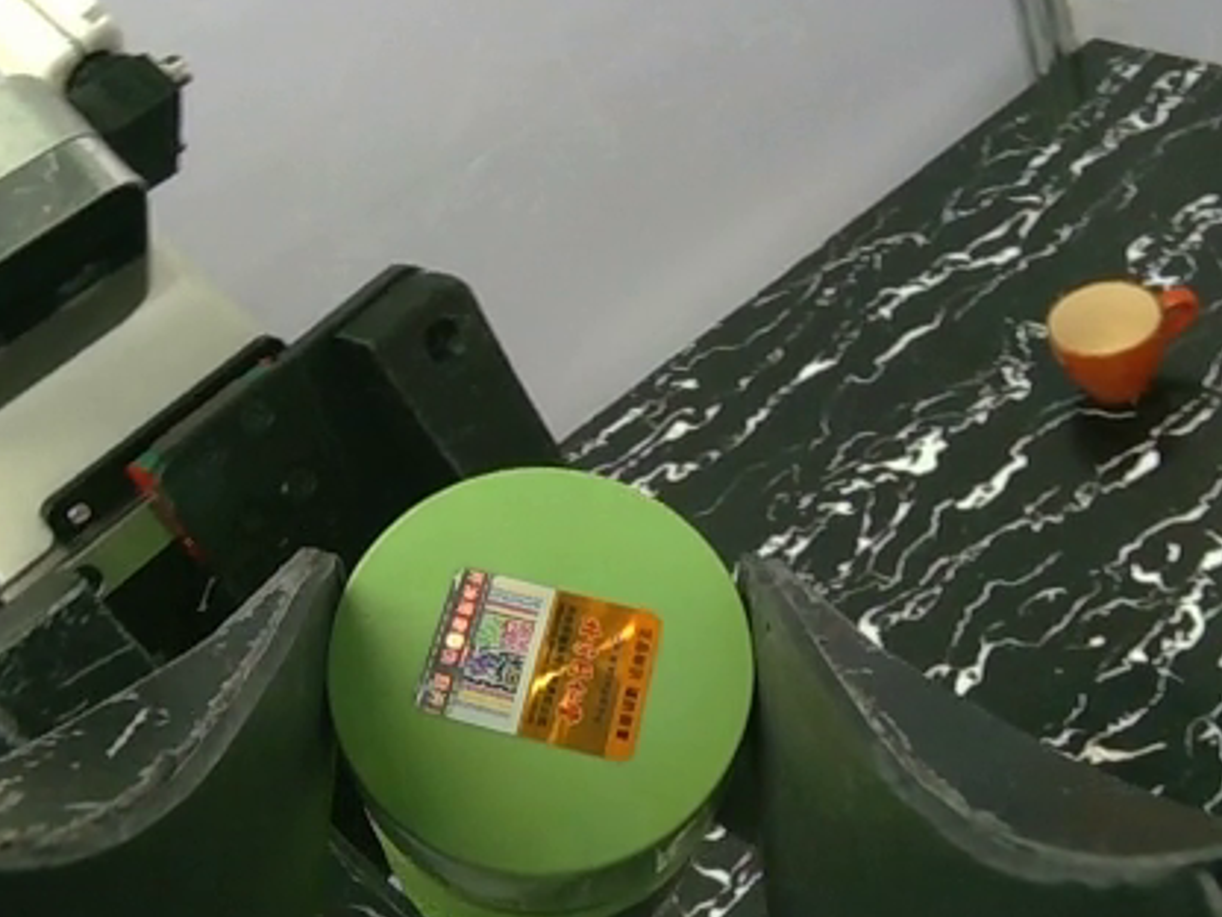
The width of the orange cup @ <1111, 327> is 0.064 m.
The distance between the camera and the green lid @ <509, 803> comes out to 0.119 m.
